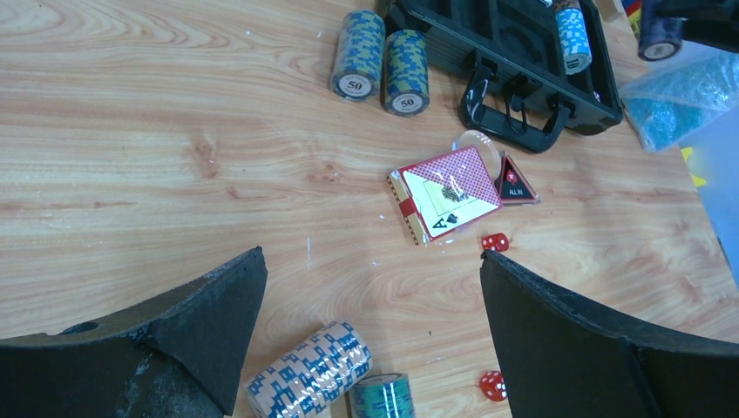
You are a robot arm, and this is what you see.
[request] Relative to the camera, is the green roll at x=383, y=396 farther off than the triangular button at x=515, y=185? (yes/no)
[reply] no
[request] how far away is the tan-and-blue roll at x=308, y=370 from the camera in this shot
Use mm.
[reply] 210
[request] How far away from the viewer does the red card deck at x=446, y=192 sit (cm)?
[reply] 32.1
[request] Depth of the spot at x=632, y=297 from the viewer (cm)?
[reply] 45.2
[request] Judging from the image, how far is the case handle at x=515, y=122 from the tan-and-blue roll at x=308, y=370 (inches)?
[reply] 12.9
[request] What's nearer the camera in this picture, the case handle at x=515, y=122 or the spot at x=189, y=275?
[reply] spot at x=189, y=275
